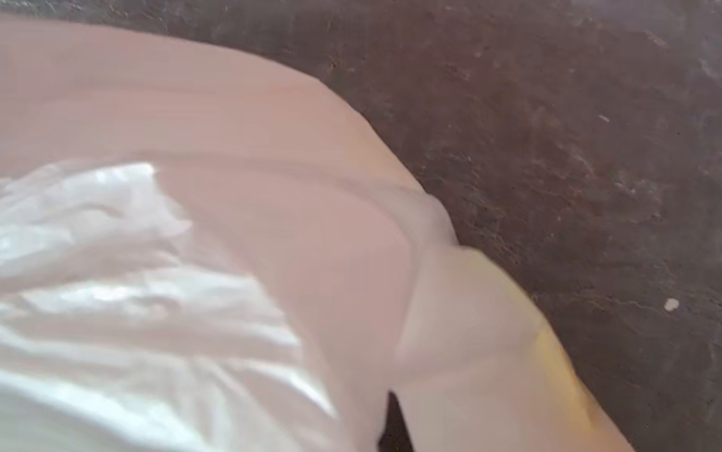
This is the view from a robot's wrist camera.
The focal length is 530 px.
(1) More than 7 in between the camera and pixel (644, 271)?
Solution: yes
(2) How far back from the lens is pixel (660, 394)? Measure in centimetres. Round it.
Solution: 28 cm
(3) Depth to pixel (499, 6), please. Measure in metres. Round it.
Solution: 0.31 m
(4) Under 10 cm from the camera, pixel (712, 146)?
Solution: no
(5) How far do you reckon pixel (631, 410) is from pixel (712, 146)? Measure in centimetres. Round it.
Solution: 14 cm
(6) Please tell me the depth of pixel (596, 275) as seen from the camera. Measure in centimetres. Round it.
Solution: 29 cm
